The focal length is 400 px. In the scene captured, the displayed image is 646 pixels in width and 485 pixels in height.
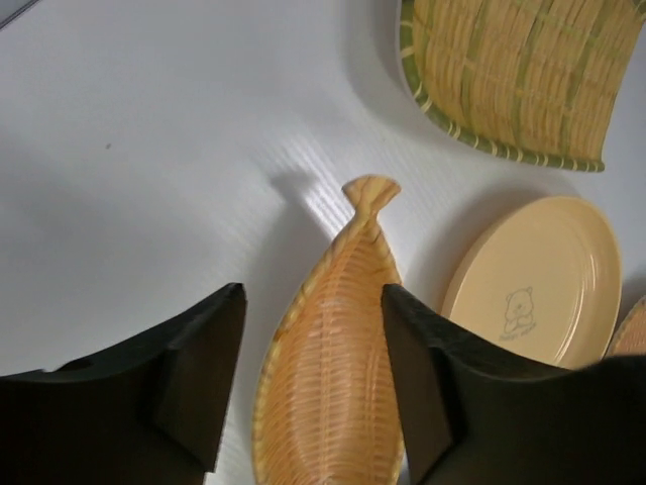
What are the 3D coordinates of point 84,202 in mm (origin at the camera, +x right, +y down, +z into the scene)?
(-115, -22, 186)

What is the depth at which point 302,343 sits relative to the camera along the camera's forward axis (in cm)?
23.5

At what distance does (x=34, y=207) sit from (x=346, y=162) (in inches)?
6.33

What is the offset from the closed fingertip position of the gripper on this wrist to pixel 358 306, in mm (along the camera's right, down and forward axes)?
(26, 19, 91)

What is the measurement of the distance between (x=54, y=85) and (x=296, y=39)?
0.119 meters

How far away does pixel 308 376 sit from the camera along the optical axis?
247 millimetres

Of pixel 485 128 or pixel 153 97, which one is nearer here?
pixel 153 97

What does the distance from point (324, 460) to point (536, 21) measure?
12.99 inches

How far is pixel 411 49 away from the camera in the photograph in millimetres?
204

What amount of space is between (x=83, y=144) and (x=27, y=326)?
91 mm

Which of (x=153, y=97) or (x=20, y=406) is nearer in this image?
(x=20, y=406)

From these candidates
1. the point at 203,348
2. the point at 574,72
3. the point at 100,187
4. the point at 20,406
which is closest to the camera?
the point at 20,406

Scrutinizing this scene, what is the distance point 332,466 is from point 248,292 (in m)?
0.138

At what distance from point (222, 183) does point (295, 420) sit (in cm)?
15.2

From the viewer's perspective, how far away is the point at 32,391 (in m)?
0.046

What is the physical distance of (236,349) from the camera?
0.143 meters

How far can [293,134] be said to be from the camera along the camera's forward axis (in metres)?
0.221

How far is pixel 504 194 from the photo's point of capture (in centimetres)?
29.7

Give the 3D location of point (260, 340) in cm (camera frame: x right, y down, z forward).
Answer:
(-3.9, 5.5, 23.7)

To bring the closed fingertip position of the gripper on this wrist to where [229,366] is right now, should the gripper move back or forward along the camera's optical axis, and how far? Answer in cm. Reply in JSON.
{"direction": "back", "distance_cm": 1.8}

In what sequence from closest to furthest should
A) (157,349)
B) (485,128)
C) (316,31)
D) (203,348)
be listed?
(157,349) → (203,348) → (316,31) → (485,128)

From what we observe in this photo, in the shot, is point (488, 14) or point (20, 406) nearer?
point (20, 406)

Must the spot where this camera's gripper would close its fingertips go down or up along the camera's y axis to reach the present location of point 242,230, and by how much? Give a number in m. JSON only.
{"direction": "up", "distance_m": 0.026}

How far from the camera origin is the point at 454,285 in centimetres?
27.8

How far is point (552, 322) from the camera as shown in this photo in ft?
1.141

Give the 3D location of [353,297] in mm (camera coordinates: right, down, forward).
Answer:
(17, 29, 237)

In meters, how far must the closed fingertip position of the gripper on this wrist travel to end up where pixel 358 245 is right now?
0.066
